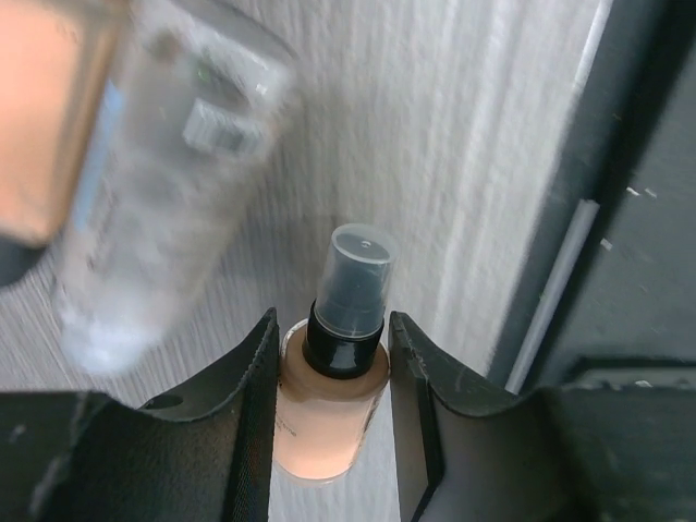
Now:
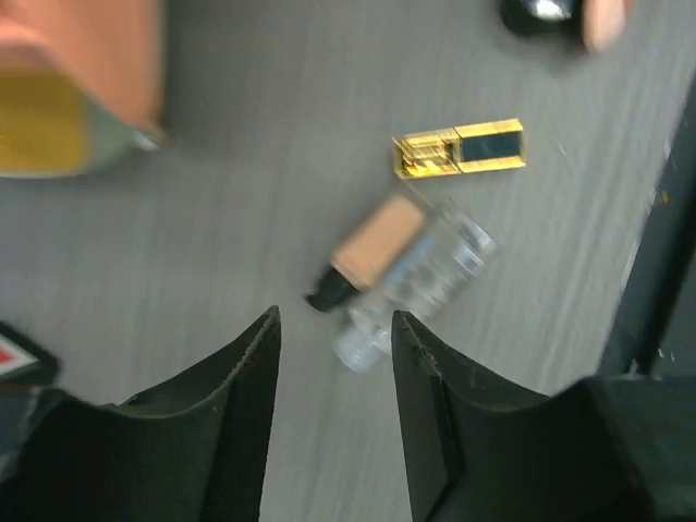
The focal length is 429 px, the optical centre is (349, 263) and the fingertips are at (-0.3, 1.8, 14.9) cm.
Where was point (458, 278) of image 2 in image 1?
[211, 177]
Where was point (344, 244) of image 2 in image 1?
out of view
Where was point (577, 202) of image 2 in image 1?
out of view
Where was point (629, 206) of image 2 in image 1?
out of view
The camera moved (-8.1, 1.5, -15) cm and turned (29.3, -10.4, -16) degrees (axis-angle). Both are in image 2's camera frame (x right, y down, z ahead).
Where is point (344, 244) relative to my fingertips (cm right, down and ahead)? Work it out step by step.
In image 1: out of view, so can't triangulate
Estimated depth ≈ 26.2 cm
Right of the camera = (x - centre x) * depth / focal length = (344 - 349) * 26.2 / 429 = -0.3 cm
Down from the camera = (y - centre y) * depth / focal length = (244 - 263) * 26.2 / 429 = -1.2 cm
From the fingertips = (right, down, depth) - fingertips = (-0.3, -1.2, 26.2) - (-0.3, 1.8, 14.9) = (0.0, -3.0, 11.3) cm
Between the fingers? no
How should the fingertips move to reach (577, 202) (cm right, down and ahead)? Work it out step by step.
In image 1: out of view, so can't triangulate
Estimated depth ≈ 26.1 cm
Right of the camera ≈ 14.0 cm
Down from the camera ≈ -3.8 cm
From the fingertips = (right, down, depth) - fingertips = (14.0, -3.8, 26.1) - (-0.3, 1.8, 14.9) = (14.3, -5.6, 11.2) cm
Between the fingers? no
